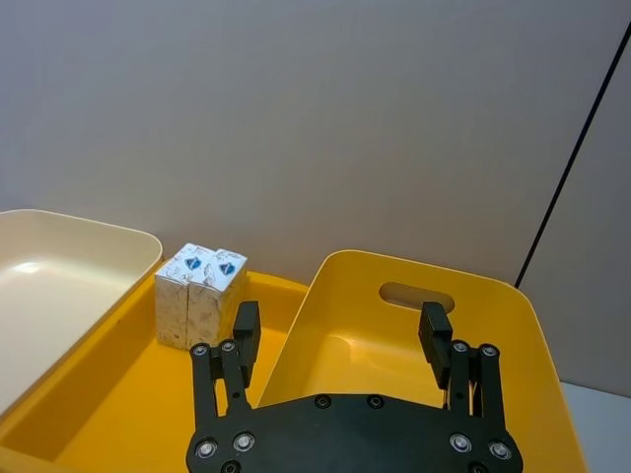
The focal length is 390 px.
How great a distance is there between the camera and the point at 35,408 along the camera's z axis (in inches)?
11.12

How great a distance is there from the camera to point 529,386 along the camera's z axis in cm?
32.1

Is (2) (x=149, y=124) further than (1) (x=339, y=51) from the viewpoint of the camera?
Yes

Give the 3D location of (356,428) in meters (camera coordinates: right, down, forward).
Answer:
(0.011, 0.055, 0.111)

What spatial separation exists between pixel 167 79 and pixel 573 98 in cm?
35.1

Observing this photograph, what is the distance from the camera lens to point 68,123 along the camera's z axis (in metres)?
0.423

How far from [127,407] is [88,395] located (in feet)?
0.124

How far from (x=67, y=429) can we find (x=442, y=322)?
12.97 inches

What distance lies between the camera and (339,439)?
10.8cm

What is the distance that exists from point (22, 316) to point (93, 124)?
0.778 ft

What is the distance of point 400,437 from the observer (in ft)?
0.357

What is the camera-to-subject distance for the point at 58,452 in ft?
1.029

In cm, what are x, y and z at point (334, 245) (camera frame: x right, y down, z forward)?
(1.9, 1.0, 41.9)

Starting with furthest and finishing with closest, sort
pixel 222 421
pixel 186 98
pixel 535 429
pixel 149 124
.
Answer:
pixel 149 124
pixel 186 98
pixel 535 429
pixel 222 421

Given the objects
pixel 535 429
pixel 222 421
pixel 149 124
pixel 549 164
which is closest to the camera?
pixel 222 421

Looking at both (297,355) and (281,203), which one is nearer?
(297,355)

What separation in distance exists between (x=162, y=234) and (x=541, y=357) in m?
0.416

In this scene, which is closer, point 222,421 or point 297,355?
point 222,421

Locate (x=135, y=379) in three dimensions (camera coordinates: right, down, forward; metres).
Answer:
(-0.181, 0.143, 0.383)

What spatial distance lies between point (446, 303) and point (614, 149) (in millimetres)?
204

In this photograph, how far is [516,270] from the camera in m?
0.382

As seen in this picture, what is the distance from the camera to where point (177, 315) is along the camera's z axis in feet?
1.281

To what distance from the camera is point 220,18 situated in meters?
0.328
